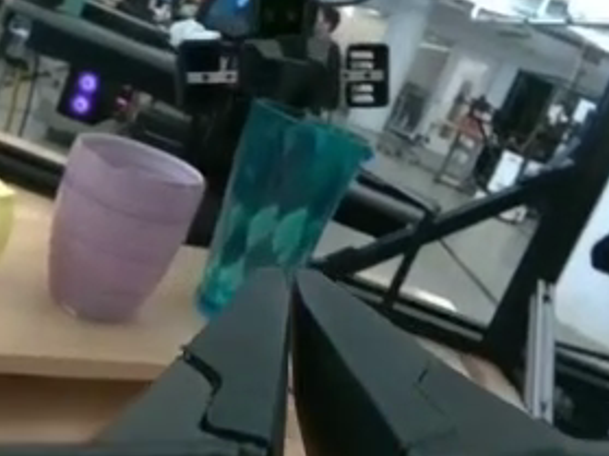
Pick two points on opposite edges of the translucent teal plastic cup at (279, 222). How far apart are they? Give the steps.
Actual size ≈ 7.5 cm
Endpoints: (222, 202), (319, 237)
Size in the image = √((319 − 222)² + (237 − 202)²) = 103 px
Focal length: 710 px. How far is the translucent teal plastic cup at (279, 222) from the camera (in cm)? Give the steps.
Distance from the camera = focal length × actual size ÷ size in the image = 710 × 7.5 ÷ 103 = 51.7 cm
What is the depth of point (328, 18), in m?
0.59
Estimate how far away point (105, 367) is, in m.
0.39
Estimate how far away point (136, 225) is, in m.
0.42
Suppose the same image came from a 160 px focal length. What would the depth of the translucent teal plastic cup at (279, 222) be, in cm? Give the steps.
Distance from the camera = focal length × actual size ÷ size in the image = 160 × 7.5 ÷ 103 = 11.7 cm
